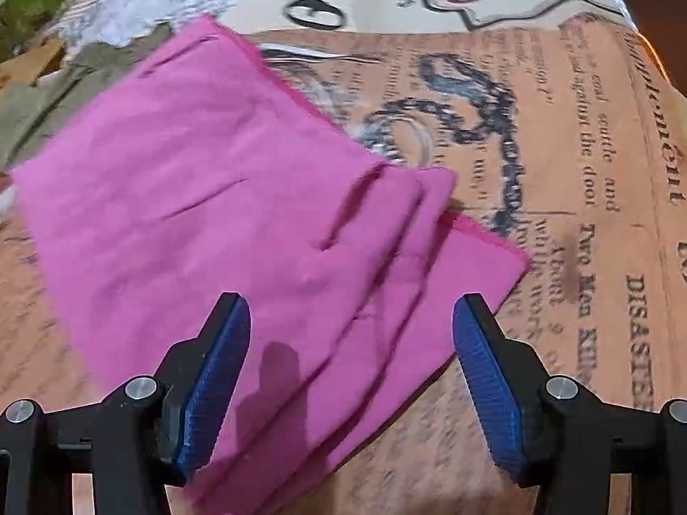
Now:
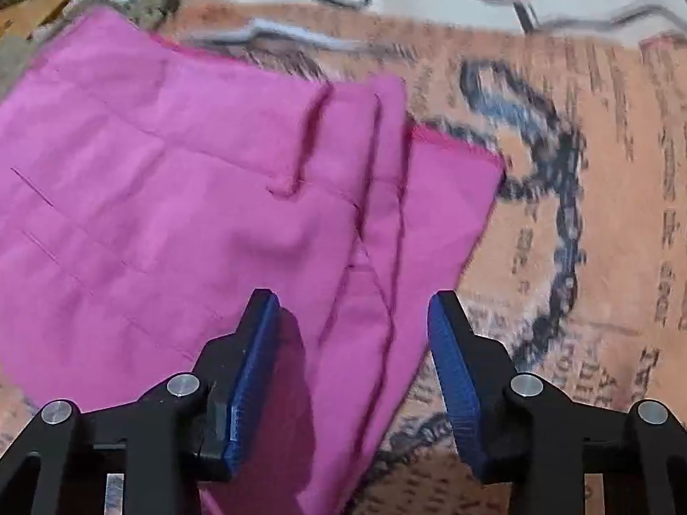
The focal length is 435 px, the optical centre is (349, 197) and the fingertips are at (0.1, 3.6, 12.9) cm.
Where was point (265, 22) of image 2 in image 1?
[263, 44]
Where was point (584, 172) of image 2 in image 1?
[516, 116]
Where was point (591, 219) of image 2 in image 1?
[526, 146]
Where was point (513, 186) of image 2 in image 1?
[466, 134]
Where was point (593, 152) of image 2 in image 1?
[522, 103]
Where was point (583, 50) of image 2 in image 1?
[511, 36]
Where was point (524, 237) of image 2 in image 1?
[478, 164]
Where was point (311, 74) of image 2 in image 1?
[307, 78]
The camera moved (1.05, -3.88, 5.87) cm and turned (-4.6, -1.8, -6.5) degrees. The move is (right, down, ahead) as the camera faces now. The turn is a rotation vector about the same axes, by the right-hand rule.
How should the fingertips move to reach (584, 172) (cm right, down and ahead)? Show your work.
Same point in image 1: (516, 116)
Lens distortion: significant, but it mostly cancels in the depth
Without the rotation = (516, 116) rotated by (4.6, 1.8, 6.5) degrees = (545, 99)
Shift in y = 99 - 172 = -73 px
Pixels from centre = 99 - 197 = -98 px
Depth = (focal length * move down - pixels from centre * move ahead) / shift = (435 * (-3.88) - (-98) * 5.87) / (-73) = (-1687.8 - (-575.26)) / (-73) = -1112.54 / (-73) = 15.2 cm
Right of the camera ~ 9.1 cm
Down from the camera ~ -1.0 cm
From the fingertips = (right, down, depth) - fingertips = (9.1, -1.0, 15.2) - (0.1, 3.6, 12.9) = (9.0, -4.6, 2.3) cm
Between the fingers? no
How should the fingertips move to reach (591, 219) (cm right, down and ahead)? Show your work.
Same point in image 1: (526, 146)
Lens distortion: too large to triangulate
Depth by eye ~ 13.7 cm
Right of the camera ~ 8.6 cm
Down from the camera ~ 0.8 cm
From the fingertips = (right, down, depth) - fingertips = (8.6, 0.8, 13.7) - (0.1, 3.6, 12.9) = (8.5, -2.8, 0.8) cm
Between the fingers? no
